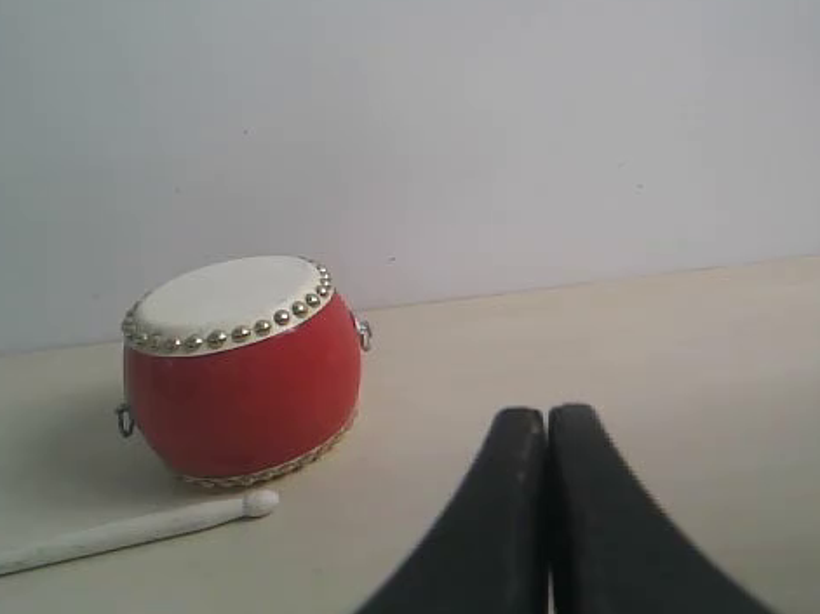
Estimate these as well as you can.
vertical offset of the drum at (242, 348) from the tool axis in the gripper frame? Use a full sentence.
The up/down move of the end effector in its own frame that lines it up with the drum at (242, 348) is 15.3 cm down.
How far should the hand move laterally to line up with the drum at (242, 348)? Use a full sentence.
Taken left-right from the claw, the drum at (242, 348) is located 15.7 cm left.
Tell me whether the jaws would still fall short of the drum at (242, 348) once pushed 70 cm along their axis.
no
